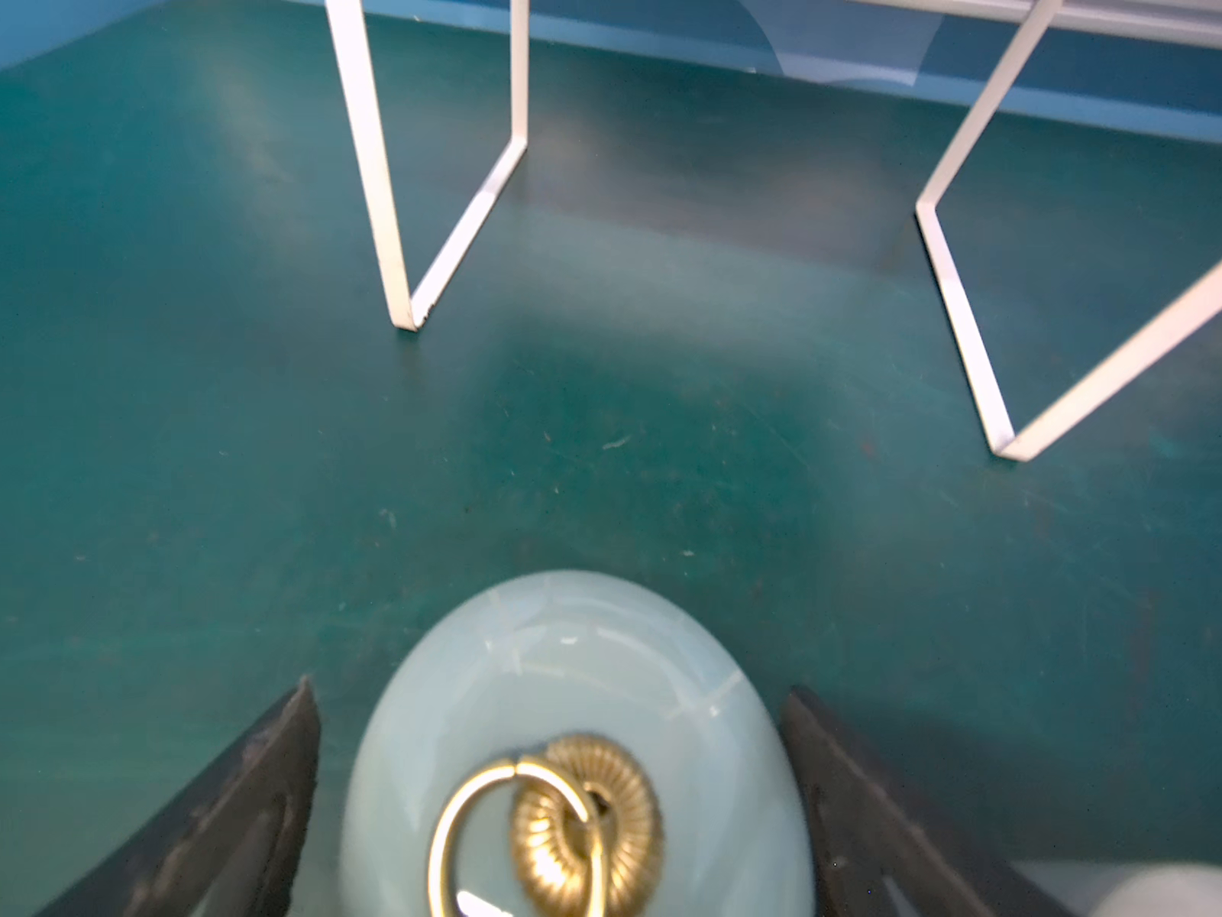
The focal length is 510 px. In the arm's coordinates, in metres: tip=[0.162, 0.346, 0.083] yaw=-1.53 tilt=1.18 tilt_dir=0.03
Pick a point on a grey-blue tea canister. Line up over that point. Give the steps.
Grey-blue tea canister: at (567, 676)
Where the gripper would land: (540, 732)
Error right in the image: about 0.004 m
Error up in the image: about 0.003 m
Image right, in the arm's axes = (cos(yaw), sin(yaw)) = (cos(-1.53), sin(-1.53)) = (0.041, -0.999)
Image up, in the arm's axes = (-sin(yaw), cos(yaw)) = (0.999, 0.041)
Move = error right * image right + error up * image up = 0.004 * (0.041, -0.999) + 0.003 * (0.999, 0.041) = (0.003, -0.004) m
Target = tip + move = (0.162, 0.346) + (0.003, -0.004) = (0.165, 0.342) m
Length of the move = sqrt(0.003^2 + (-0.004)^2) = 0.005 m
Lined up to begin with (within 0.02 m)? 0.005 < 0.02, so yes
